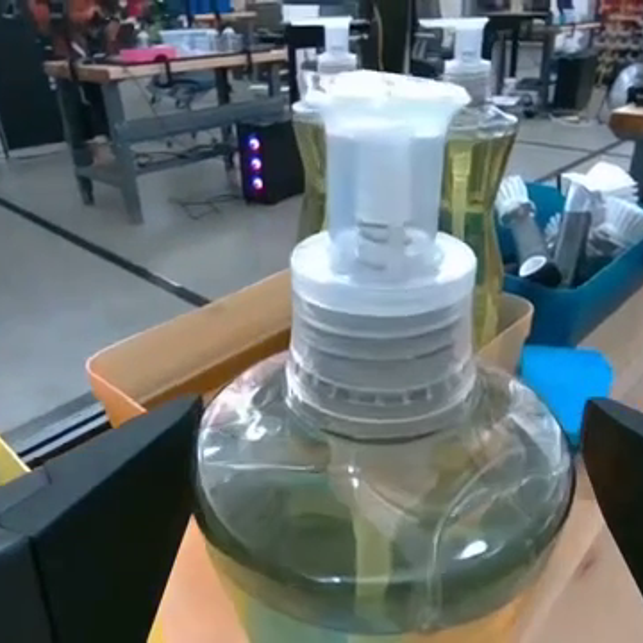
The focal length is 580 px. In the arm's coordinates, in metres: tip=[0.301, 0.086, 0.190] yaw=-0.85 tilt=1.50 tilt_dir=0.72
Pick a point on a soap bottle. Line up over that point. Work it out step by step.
Soap bottle: at (386, 479)
Spot straight below the gripper: (405, 426)
Error right in the image ≈ -0.005 m
Error up in the image ≈ -0.021 m
Image right, in the arm's axes = (cos(yaw), sin(yaw)) = (cos(-0.85), sin(-0.85)) = (0.660, -0.751)
Image up, in the arm's axes = (-sin(yaw), cos(yaw)) = (0.751, 0.660)
Move = error right × image right + error up × image up = -0.005 × (0.660, -0.751) + (-0.021) × (0.751, 0.660) = (-0.019, -0.010) m
New position = tip + move = (0.301, 0.086) + (-0.019, -0.010) = (0.282, 0.076) m
Distance to move = √((-0.019)² + (-0.010)²) = 0.021 m
Lined up already (within 0.02 m)? 0.021 ≥ 0.02, so no
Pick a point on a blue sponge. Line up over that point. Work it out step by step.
Blue sponge: at (568, 374)
Spot straight below the gripper: (405, 426)
Error right in the image ≈ 0.155 m
Error up in the image ≈ 0.284 m
Image right, in the arm's axes = (cos(yaw), sin(yaw)) = (cos(-0.85), sin(-0.85)) = (0.660, -0.751)
Image up, in the arm's axes = (-sin(yaw), cos(yaw)) = (0.751, 0.660)
Move = error right × image right + error up × image up = 0.155 × (0.660, -0.751) + 0.284 × (0.751, 0.660) = (0.316, 0.071) m
New position = tip + move = (0.301, 0.086) + (0.316, 0.071) = (0.617, 0.157) m
Distance to move = √(0.316² + 0.071²) = 0.324 m
Lined up already (within 0.02 m)? 0.324 ≥ 0.02, so no
